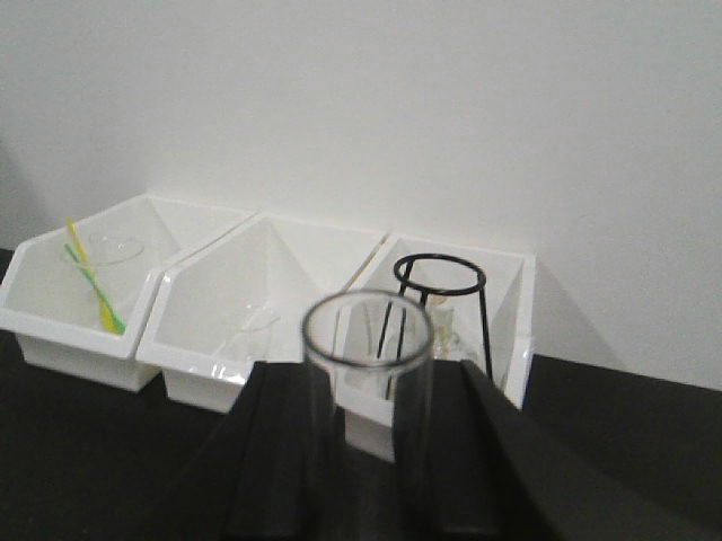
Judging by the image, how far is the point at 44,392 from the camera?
51.2 centimetres

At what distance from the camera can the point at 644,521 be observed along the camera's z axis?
6.5 centimetres

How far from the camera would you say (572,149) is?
540 millimetres

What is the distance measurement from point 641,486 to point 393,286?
0.28 metres

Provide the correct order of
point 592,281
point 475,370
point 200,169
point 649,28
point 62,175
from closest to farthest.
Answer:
1. point 475,370
2. point 649,28
3. point 592,281
4. point 200,169
5. point 62,175

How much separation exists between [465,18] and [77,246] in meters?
0.44

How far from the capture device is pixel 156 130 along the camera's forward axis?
668 mm

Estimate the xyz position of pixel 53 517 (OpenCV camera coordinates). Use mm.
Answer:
(-211, 182, 388)

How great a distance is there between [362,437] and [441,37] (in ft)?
1.25

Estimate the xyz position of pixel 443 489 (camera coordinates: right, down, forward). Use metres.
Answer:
(0.012, 0.035, 0.083)

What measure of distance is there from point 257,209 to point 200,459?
1.956 ft

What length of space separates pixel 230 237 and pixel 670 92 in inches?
17.25

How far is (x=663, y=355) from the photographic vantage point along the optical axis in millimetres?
583

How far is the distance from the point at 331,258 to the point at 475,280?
7.59 inches

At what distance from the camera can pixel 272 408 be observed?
102 millimetres

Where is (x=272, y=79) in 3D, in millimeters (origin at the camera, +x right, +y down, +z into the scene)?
(-95, -188, 603)

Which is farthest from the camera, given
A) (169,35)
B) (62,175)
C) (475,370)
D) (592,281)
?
(62,175)

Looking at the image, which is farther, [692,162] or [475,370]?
[692,162]

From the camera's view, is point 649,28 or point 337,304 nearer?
point 337,304

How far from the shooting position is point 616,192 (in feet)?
1.78

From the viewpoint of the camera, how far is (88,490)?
41.1 centimetres

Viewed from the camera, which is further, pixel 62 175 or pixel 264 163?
pixel 62 175

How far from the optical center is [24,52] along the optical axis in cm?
68.5
